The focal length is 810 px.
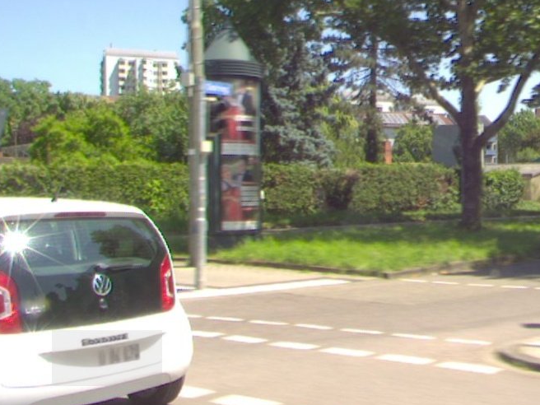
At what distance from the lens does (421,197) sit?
46561mm

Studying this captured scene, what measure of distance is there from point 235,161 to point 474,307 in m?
9.43

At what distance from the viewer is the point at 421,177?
152 ft

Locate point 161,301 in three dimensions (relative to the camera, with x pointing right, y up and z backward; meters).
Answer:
(-0.65, -0.59, -5.33)

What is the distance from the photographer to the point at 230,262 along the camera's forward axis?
1807cm

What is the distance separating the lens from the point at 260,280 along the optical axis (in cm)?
1514

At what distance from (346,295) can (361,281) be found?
205cm

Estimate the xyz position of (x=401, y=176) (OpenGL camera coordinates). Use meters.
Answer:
(7.41, 1.39, -45.35)

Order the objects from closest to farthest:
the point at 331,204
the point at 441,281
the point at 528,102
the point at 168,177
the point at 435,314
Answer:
the point at 435,314 < the point at 441,281 < the point at 528,102 < the point at 168,177 < the point at 331,204

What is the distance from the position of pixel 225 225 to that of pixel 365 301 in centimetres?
774

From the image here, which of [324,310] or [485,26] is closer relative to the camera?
[324,310]

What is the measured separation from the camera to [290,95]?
1751 inches

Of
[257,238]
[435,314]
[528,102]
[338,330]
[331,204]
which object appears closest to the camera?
[338,330]

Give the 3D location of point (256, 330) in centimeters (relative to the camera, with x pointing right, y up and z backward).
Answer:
(-13, -142, -955)

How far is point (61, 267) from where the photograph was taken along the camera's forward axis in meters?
5.07

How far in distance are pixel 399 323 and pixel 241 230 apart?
9.85m

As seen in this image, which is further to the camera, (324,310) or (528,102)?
(528,102)

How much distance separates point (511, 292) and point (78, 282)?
9.10 m

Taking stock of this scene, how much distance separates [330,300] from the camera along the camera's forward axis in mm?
12338

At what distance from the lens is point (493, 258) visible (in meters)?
17.4

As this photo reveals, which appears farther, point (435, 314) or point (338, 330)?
point (435, 314)

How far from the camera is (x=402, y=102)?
49.5 metres

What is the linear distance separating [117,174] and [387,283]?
23.0 metres
